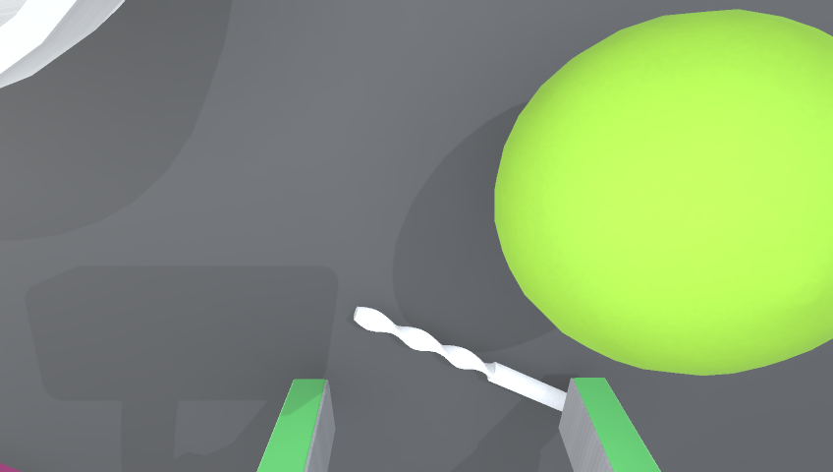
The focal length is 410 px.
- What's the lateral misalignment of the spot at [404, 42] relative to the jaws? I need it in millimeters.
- Left: 12 millimeters.
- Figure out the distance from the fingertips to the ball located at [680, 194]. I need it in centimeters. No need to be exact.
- 10 centimeters.
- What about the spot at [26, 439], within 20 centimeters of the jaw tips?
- Yes.
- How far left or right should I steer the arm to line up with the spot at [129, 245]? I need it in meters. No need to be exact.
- Left: 0.08 meters.
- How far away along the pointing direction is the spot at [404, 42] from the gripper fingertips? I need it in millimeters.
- 11 millimeters.
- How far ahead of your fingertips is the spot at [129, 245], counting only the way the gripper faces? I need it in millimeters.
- 9 millimeters.
